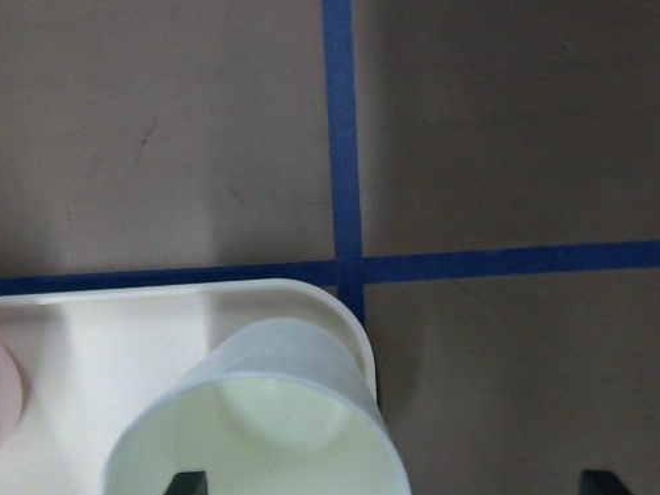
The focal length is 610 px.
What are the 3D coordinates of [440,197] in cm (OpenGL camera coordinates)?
(4.0, 1.8, -21.9)

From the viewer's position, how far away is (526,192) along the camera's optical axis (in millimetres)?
218

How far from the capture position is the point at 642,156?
0.215 m

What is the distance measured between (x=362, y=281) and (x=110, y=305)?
0.093 metres

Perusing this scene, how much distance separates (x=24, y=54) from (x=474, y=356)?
192 millimetres

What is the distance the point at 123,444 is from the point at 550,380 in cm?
15.5

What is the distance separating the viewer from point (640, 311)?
224 mm

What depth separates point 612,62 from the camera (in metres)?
0.210

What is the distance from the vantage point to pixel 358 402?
0.158 meters

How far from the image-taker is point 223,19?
21.0 cm

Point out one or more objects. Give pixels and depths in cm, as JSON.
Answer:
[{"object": "pale green cup", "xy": [270, 460], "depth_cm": 23.2}, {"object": "cream tray", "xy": [59, 340], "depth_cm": 22.8}]

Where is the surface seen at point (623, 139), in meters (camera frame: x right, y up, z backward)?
(0.104, 0.038, -0.214)

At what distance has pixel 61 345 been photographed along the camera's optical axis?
0.229 metres

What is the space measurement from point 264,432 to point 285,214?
0.277ft

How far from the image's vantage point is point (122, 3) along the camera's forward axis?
0.688 feet
